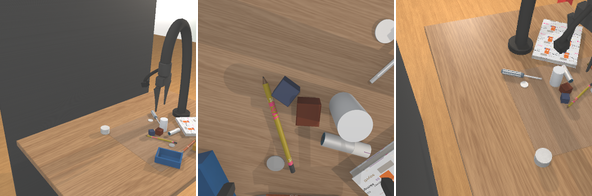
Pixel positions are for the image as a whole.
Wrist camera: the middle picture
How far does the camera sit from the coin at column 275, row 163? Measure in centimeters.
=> approximately 25.8 cm
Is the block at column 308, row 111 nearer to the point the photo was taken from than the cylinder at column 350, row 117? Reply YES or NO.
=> NO
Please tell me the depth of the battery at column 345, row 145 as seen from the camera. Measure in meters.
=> approximately 0.227 m
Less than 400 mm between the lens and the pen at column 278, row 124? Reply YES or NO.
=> YES
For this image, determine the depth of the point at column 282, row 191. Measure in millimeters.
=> approximately 276 mm
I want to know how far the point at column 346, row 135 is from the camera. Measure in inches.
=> approximately 6.9 in
